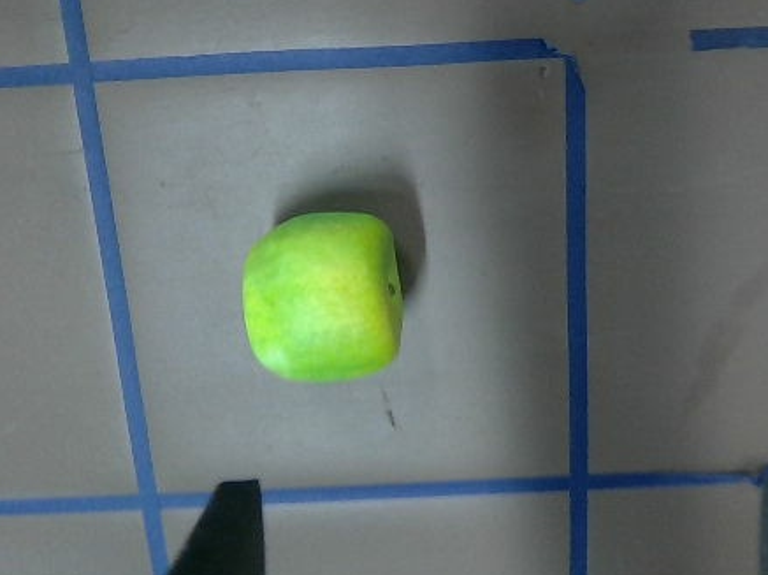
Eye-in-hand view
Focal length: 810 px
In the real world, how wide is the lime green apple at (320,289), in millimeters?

70 mm

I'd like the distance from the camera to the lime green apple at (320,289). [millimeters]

Approximately 348 mm.

